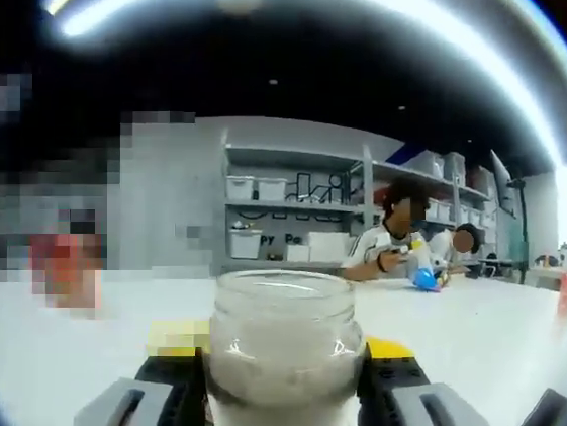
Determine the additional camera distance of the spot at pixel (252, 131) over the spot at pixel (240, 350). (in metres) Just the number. 2.66
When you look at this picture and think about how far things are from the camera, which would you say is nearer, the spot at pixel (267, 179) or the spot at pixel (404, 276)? spot at pixel (404, 276)
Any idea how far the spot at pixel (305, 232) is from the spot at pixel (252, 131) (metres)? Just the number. 1.52
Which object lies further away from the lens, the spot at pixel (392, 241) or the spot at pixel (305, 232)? spot at pixel (305, 232)
